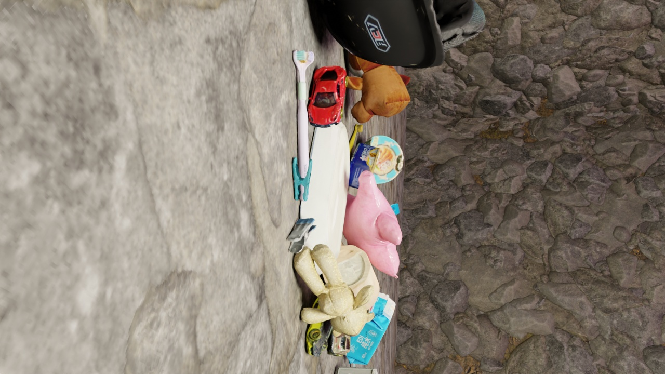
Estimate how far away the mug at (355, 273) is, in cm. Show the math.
Opposite edges: (341, 245), (371, 308)
True span ≈ 11.6 cm
Apparent span = √((371 - 341)² + (308 - 245)²) = 70 px
Focal length ≈ 480 px
Depth = focal length × true span / apparent span = 480 × 11.6 / 70 = 79.5 cm
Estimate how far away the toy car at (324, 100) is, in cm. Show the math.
Opposite edges: (331, 66), (322, 127)
True span ≈ 8.7 cm
Apparent span = √((331 - 322)² + (127 - 66)²) = 62 px
Depth = focal length × true span / apparent span = 480 × 8.7 / 62 = 67.4 cm
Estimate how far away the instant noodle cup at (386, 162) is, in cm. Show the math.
Opposite edges: (377, 135), (388, 182)
True span ≈ 11.6 cm
Apparent span = √((388 - 377)² + (182 - 135)²) = 48 px
Depth = focal length × true span / apparent span = 480 × 11.6 / 48 = 116.0 cm
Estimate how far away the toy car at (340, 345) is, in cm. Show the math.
Opposite edges: (334, 330), (334, 355)
True span ≈ 4.4 cm
Apparent span = 355 - 330 = 25 px
Depth = focal length × true span / apparent span = 480 × 4.4 / 25 = 84.5 cm
